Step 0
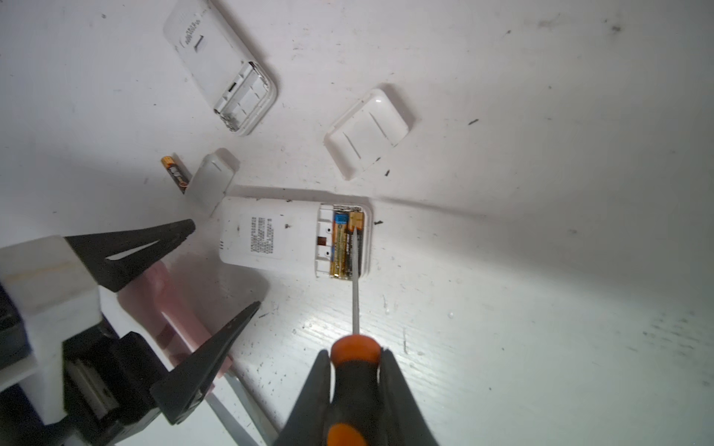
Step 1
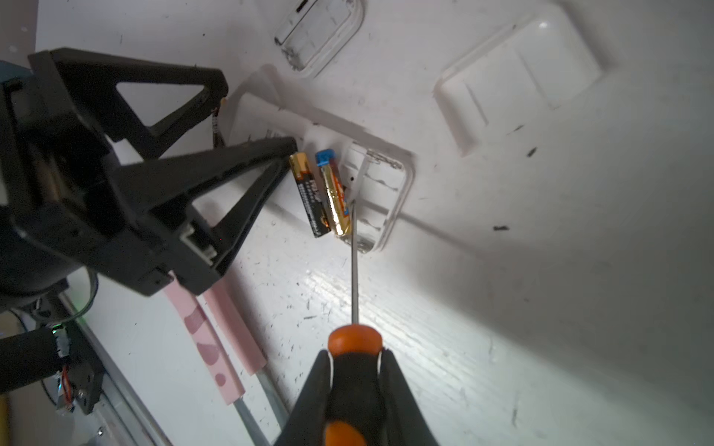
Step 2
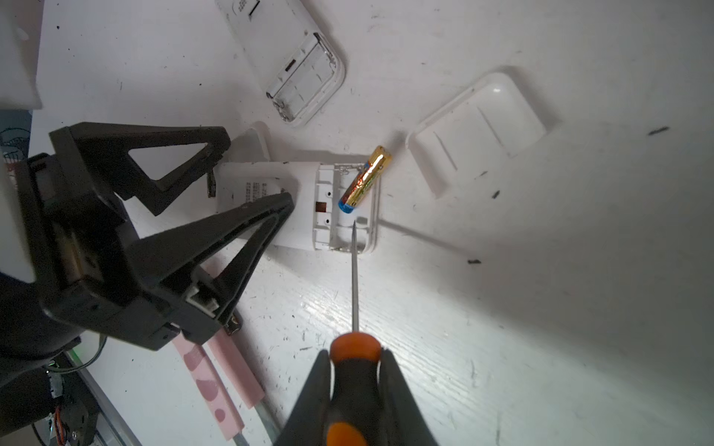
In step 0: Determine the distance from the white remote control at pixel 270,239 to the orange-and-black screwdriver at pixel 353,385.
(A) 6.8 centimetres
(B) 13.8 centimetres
B
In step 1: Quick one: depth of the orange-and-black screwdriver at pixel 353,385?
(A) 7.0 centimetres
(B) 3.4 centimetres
A
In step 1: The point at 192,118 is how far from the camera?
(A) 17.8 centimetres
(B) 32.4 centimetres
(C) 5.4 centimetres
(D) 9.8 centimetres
A
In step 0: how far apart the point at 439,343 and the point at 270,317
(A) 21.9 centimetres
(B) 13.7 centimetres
B
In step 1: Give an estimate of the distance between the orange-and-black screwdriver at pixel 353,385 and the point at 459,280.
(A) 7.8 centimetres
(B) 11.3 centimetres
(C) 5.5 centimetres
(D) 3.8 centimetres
A
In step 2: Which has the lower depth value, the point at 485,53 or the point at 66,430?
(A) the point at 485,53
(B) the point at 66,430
A
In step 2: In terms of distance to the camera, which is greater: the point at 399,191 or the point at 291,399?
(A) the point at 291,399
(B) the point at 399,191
A
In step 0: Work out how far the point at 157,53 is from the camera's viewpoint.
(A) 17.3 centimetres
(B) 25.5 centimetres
B
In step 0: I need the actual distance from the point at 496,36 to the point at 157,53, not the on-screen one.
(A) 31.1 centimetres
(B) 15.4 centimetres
A
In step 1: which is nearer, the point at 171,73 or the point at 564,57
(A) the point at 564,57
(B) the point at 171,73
A
